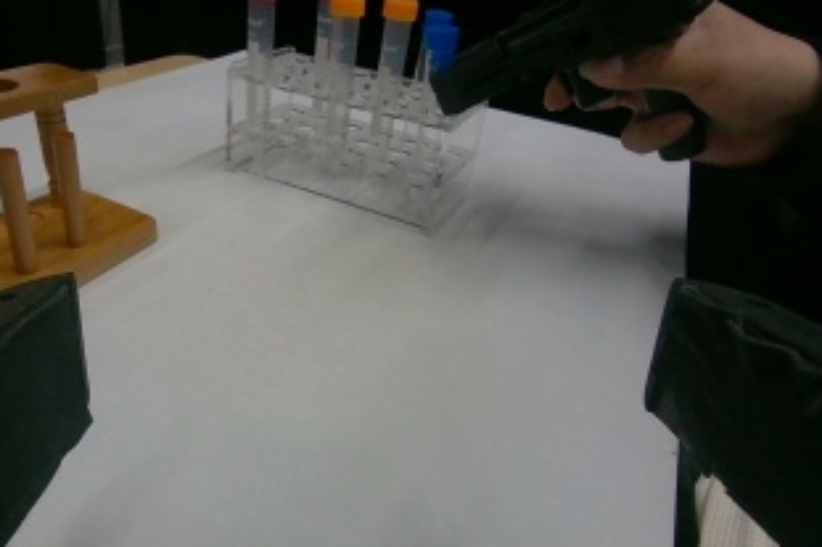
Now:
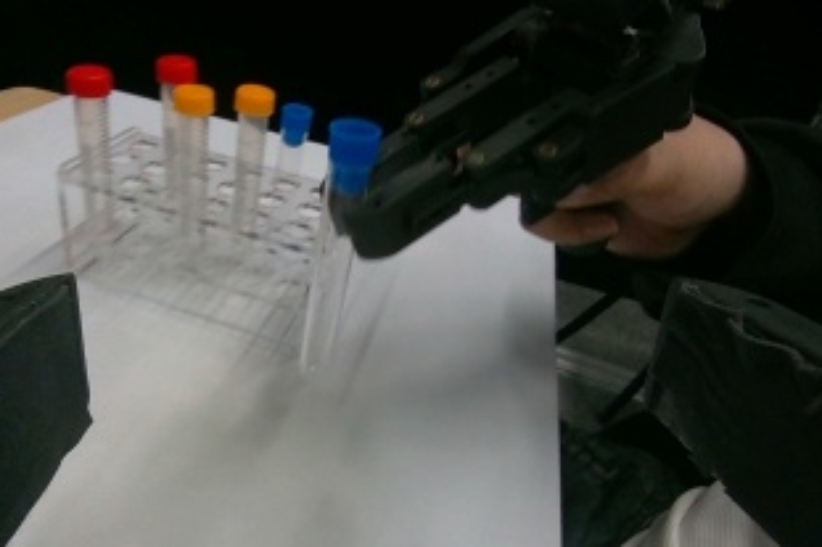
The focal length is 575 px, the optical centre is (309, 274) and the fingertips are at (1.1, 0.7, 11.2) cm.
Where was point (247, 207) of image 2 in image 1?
[386, 105]
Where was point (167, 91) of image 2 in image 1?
[324, 1]
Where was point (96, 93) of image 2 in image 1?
out of view
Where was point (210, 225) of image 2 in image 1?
[353, 122]
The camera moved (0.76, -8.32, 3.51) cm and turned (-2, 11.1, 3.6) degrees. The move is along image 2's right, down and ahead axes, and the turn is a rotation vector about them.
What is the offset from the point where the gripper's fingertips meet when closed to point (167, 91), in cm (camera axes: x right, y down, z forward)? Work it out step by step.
Match in image 1: (324, 1)
Lens distortion: small
Without the rotation = (324, 1) rotated by (2, -11.1, -3.6) degrees = (192, -26)
Parallax in y = -26 − 91 = -117 px
Pixels from centre = -26 − 274 = -300 px
Depth = (focal length × move down − pixels from centre × move ahead) / parallax = (575 × (-8.32) − (-300) × 3.51) / (-117) = (-4784 − (-1053)) / (-117) = -3731 / (-117) = 31.9 cm
Right of the camera = (x − centre x) × depth / focal length = (167 − 309) × 31.9 / 575 = -7.9 cm
Down from the camera = (y − centre y) × depth / focal length = (91 − 274) × 31.9 / 575 = -10.2 cm
From the fingertips = (right, down, depth) − fingertips = (-7.9, -10.2, 31.9) − (1.1, 0.7, 11.2) = (-9.0, -10.9, 20.7) cm
Between the fingers? no
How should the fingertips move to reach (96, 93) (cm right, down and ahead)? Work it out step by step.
Match in image 1: out of view, so can't triangulate
Depth ≈ 28.9 cm
Right of the camera = (x − centre x) × depth / focal length = (96 − 309) × 28.9 / 575 = -10.7 cm
Down from the camera = (y − centre y) × depth / focal length = (93 − 274) × 28.9 / 575 = -9.1 cm
From the fingertips = (right, down, depth) − fingertips = (-10.7, -9.1, 28.9) − (1.1, 0.7, 11.2) = (-11.8, -9.8, 17.7) cm
Between the fingers? no
